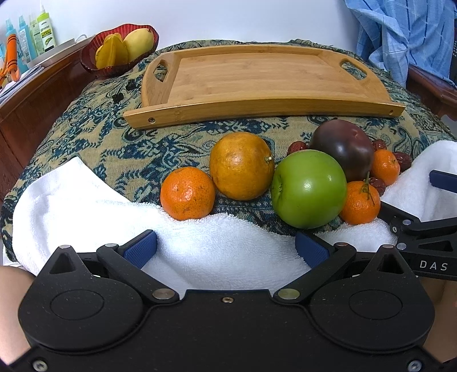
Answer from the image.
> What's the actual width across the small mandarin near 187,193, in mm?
roughly 41 mm
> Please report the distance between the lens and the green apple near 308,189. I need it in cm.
roughly 12.8 cm
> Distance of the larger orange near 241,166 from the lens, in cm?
roughly 14.6 cm
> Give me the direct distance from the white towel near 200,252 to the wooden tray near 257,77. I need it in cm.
roughly 26.5 cm
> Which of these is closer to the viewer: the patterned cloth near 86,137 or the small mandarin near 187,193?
the small mandarin
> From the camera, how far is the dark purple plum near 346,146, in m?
roughly 0.157 m
